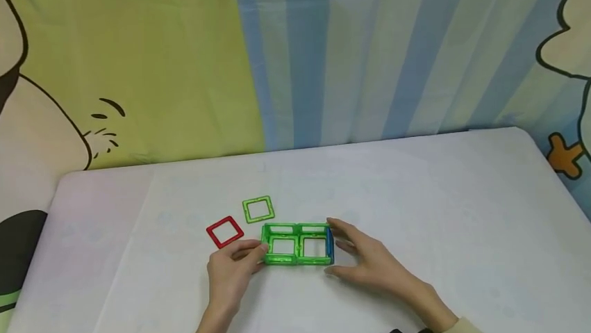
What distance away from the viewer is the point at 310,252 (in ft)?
1.812

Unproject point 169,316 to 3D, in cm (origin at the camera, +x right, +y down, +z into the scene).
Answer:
(-20.4, 26.9, 49.4)

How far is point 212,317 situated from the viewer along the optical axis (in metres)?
0.392

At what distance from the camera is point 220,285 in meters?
0.421

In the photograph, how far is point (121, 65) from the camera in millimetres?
498

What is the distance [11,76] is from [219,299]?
489mm

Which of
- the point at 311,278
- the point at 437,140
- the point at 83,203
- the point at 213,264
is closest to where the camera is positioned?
the point at 213,264

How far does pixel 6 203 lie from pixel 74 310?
0.839ft

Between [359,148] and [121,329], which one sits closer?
[121,329]

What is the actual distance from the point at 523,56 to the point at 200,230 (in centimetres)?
66.1

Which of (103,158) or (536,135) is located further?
(536,135)

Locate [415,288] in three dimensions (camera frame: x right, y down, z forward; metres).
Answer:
(0.159, 0.180, 0.426)

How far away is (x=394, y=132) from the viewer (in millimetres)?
714

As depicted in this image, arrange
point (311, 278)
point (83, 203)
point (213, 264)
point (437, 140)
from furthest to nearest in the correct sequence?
point (437, 140)
point (83, 203)
point (311, 278)
point (213, 264)

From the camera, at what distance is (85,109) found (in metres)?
0.555

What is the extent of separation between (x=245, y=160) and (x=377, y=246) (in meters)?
0.354

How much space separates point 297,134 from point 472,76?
0.333m

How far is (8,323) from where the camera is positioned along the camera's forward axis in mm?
489

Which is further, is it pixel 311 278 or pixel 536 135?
pixel 536 135

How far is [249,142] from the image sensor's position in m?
0.683

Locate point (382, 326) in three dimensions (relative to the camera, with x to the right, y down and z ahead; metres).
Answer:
(0.128, 0.261, 0.466)

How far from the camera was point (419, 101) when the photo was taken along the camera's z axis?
25.52 inches

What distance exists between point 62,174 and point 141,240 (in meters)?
0.272
